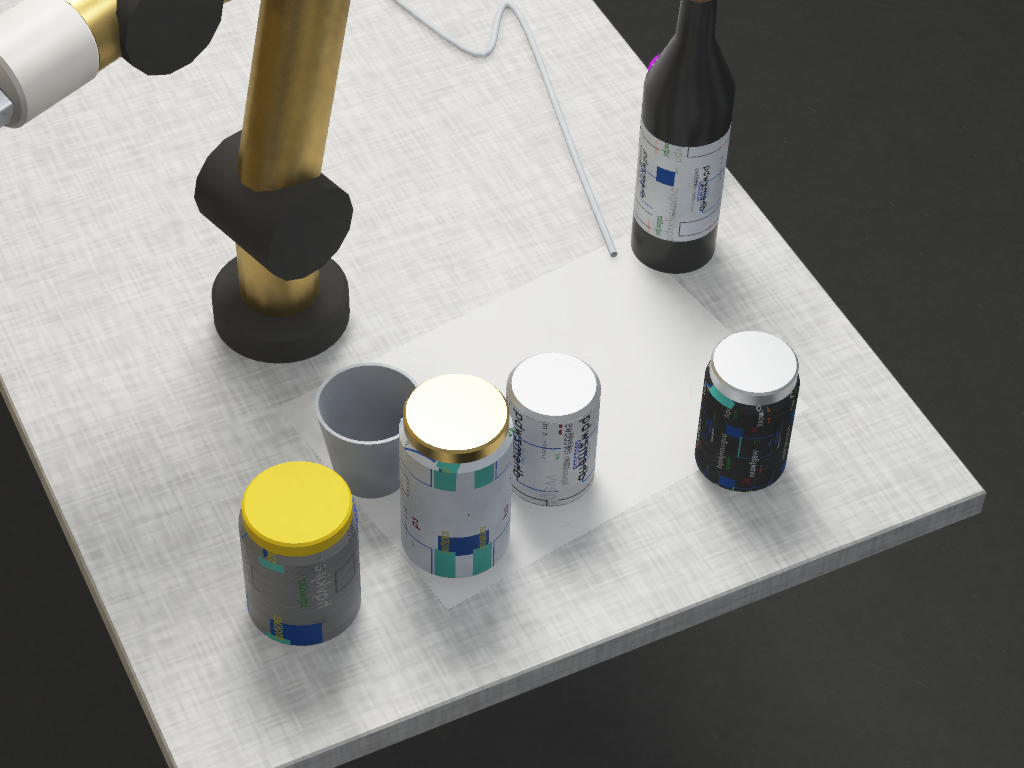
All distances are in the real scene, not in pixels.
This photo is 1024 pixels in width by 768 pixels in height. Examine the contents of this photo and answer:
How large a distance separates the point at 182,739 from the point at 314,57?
0.52m

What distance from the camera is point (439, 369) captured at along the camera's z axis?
1910 millimetres

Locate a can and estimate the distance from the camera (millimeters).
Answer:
(553, 427), 1736 millimeters

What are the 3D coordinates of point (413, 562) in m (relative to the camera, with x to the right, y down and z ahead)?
(-0.077, 0.140, 1.765)

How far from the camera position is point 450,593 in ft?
5.75

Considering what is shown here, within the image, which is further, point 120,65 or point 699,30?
point 120,65

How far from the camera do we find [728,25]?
3.39 metres

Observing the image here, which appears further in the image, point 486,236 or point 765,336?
point 486,236

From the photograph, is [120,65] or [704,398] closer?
[704,398]

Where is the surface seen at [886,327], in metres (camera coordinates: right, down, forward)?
(0.495, -0.075, 2.980)

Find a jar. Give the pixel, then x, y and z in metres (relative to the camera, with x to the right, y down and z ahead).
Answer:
(300,553), at (-0.153, 0.123, 1.630)

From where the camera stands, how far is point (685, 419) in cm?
187.9

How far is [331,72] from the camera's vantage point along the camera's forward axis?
1.75 metres

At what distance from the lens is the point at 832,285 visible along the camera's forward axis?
3.03 meters

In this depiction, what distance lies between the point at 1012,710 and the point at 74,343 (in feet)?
4.01

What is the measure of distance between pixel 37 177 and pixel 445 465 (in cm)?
60.5

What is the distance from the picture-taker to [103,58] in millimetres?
1619

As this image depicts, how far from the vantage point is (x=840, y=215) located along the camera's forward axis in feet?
10.24

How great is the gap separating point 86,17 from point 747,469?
2.043ft
